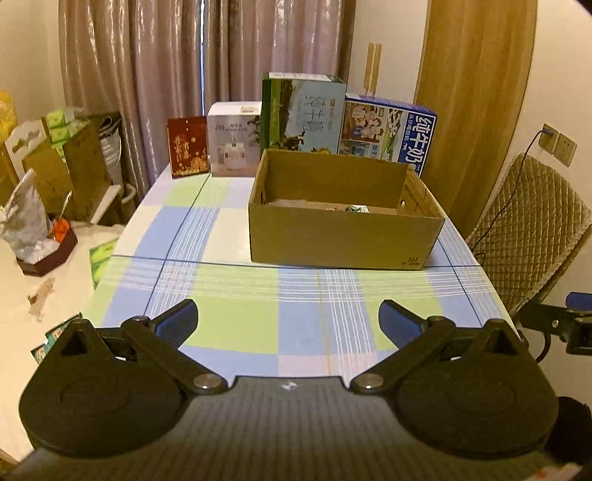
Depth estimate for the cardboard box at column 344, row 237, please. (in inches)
17.8 in
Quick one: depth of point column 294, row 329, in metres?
0.401 m
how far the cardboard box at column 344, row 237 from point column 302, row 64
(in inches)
52.0 in
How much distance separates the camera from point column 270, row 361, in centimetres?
35.7 cm
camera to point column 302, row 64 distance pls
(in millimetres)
1351 mm
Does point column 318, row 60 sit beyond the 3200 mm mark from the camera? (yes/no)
No
